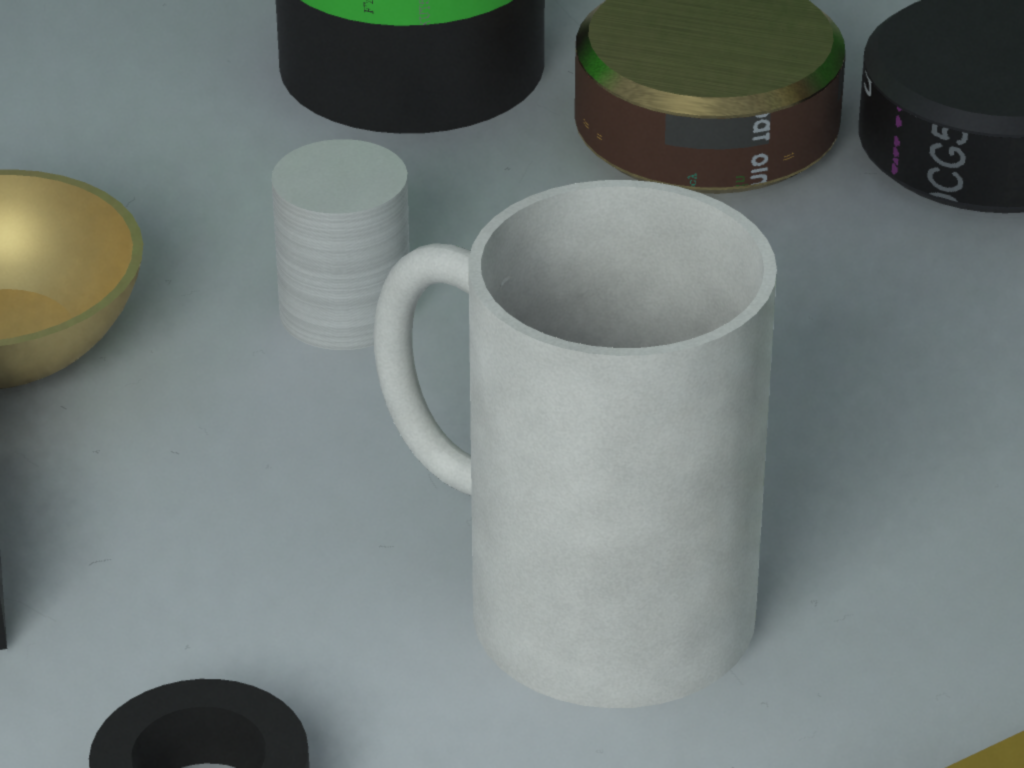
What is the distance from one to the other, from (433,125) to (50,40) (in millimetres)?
142

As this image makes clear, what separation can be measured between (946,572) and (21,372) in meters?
0.260

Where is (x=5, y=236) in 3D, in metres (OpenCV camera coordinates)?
(-0.150, -0.044, 0.910)

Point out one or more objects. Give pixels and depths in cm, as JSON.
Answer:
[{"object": "can", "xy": [709, 90], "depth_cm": 93.7}]

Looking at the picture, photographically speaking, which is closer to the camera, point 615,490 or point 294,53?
point 615,490

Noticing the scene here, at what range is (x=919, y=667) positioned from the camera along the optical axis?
30.74 inches

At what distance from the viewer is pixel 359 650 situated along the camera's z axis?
2.580 feet

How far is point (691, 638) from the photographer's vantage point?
2.497 ft

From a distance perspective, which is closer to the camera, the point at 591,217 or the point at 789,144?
the point at 591,217

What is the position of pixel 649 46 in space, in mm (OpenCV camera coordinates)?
(43, -105, 958)

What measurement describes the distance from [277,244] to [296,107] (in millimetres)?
123

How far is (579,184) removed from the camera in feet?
2.493

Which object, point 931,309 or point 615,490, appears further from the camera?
point 931,309

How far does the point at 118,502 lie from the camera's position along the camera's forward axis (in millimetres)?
834

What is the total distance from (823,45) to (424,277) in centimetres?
23.9

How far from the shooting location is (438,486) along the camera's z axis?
2.755 ft

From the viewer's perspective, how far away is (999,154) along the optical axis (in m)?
0.929

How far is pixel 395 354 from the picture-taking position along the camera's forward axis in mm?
789
